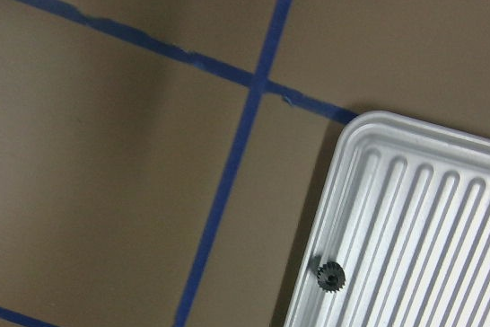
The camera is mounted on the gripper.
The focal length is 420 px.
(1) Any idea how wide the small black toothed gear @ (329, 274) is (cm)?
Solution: About 2.0 cm across.
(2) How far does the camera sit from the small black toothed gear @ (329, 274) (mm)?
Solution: It's roughly 315 mm from the lens.
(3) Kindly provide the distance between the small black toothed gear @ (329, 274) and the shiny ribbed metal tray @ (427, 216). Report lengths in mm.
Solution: About 84 mm.
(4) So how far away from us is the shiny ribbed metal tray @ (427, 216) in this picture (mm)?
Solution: It's 309 mm away.
